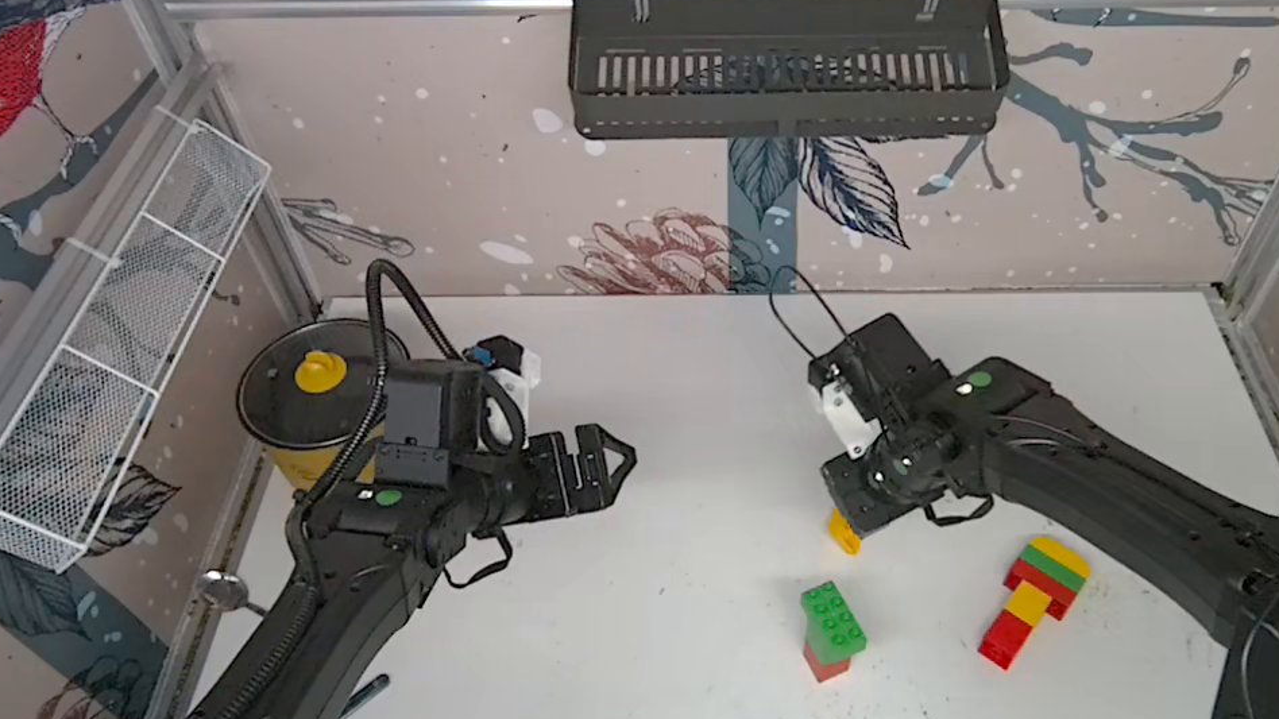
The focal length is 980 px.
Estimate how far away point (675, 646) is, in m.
0.930
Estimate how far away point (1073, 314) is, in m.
1.252
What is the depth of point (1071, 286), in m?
1.282
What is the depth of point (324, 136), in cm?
110.4
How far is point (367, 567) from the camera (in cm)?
55.6
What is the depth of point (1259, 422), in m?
1.127
